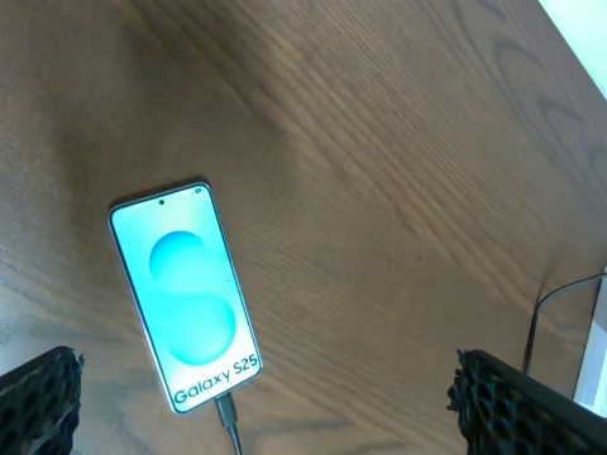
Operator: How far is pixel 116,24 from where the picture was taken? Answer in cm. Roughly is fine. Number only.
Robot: 25
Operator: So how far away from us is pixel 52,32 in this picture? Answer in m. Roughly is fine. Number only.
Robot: 0.23
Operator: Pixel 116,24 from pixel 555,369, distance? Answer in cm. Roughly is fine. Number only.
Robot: 62
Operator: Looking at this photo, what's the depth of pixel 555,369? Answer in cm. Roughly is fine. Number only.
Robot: 55
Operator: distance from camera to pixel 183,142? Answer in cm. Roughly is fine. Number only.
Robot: 27
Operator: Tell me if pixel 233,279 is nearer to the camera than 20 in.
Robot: Yes.
